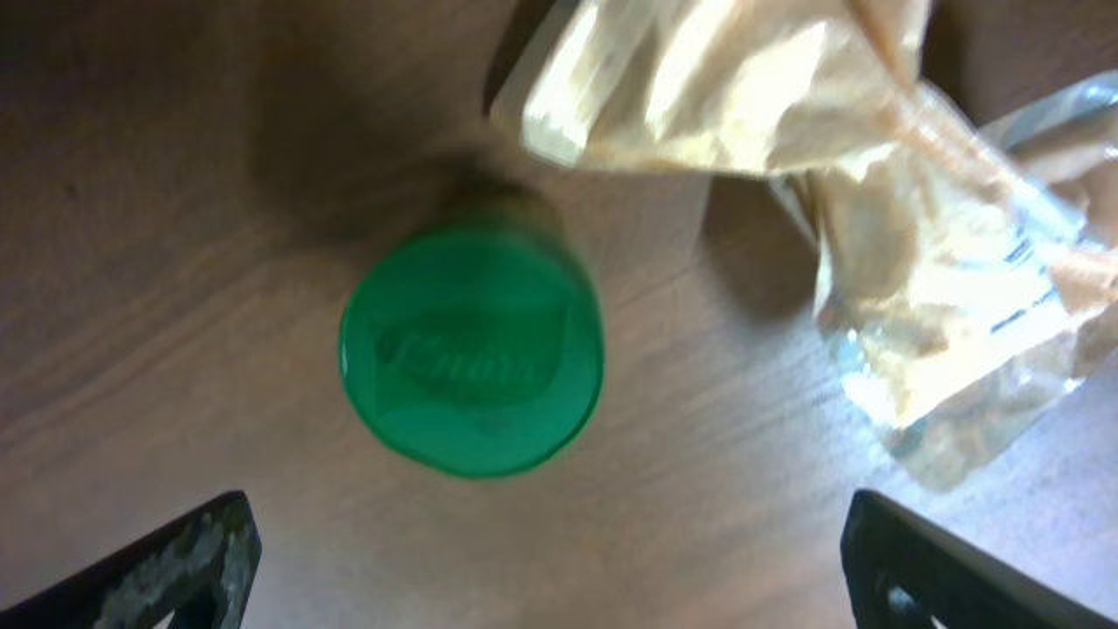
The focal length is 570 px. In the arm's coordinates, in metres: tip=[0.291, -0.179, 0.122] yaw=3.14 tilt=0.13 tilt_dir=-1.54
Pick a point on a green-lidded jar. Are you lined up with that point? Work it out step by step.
Green-lidded jar: pixel (472, 348)
Going straight down, the gripper lands at: (555, 398)
Gap right in the picture ≈ -0.020 m
Gap up in the picture ≈ 0.013 m
Picture right, in the arm's axes = (cos(yaw), sin(yaw)) = (cos(3.14), sin(3.14)) = (-1.000, 0.002)
Picture up, in the arm's axes = (-sin(yaw), cos(yaw)) = (-0.002, -1.000)
Move = gap right · picture right + gap up · picture up = -0.020 · (-1.000, 0.002) + 0.013 · (-0.002, -1.000) = (0.020, -0.013) m
New position = tip + move = (0.291, -0.179) + (0.020, -0.013) = (0.311, -0.192) m
Distance to move = √(0.020² + (-0.013)²) = 0.024 m
Lined up (within 0.02 m)? 0.024 ≥ 0.02, so no
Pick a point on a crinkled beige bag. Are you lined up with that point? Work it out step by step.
Crinkled beige bag: pixel (755, 88)
Going straight down, the gripper lands at: (555, 398)
Gap right in the picture ≈ 0.056 m
Gap up in the picture ≈ 0.075 m
Picture right, in the arm's axes = (cos(yaw), sin(yaw)) = (cos(3.14), sin(3.14)) = (-1.000, 0.002)
Picture up, in the arm's axes = (-sin(yaw), cos(yaw)) = (-0.002, -1.000)
Move = gap right · picture right + gap up · picture up = 0.056 · (-1.000, 0.002) + 0.075 · (-0.002, -1.000) = (-0.056, -0.075) m
New position = tip + move = (0.291, -0.179) + (-0.056, -0.075) = (0.235, -0.254) m
Distance to move = √((-0.056)² + (-0.075)²) = 0.094 m
Lined up (within 0.02 m)? 0.094 ≥ 0.02, so no
